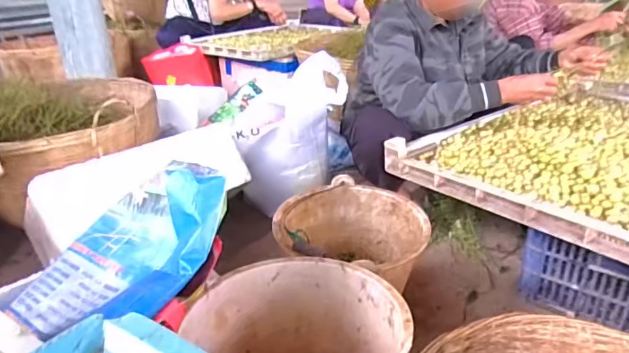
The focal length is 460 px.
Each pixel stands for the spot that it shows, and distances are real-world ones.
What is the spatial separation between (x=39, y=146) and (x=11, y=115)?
0.647ft

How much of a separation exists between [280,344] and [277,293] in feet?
0.320

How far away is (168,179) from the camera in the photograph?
26.84 inches

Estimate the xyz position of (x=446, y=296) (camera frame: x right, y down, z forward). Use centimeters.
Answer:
(28.9, 26.4, 100.8)

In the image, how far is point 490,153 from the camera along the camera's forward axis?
37.49 inches

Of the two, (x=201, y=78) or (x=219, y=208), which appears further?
(x=201, y=78)

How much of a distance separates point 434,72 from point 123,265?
32.02 inches

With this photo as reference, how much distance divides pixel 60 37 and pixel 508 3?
168.3 cm

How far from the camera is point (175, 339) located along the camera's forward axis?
411 millimetres

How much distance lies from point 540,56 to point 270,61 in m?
1.108

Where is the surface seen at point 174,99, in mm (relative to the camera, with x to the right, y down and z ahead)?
(-524, -290, 1731)

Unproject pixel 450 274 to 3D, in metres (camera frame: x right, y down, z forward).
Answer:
(0.315, 0.228, 1.070)

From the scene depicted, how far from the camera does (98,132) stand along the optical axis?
108.7 cm

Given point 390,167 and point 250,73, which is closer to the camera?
point 390,167

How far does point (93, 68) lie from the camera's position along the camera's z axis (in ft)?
4.890

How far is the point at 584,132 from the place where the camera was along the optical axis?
1.006 m

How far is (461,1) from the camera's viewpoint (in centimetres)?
121.8

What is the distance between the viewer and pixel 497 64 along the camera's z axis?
49.25 inches

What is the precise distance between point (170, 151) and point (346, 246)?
1.521 ft

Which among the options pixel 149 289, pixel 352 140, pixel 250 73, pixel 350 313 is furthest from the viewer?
pixel 250 73

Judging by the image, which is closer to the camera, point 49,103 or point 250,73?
point 49,103

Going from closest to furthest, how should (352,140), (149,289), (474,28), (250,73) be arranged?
(149,289) < (352,140) < (474,28) < (250,73)

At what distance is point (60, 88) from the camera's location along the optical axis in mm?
1281
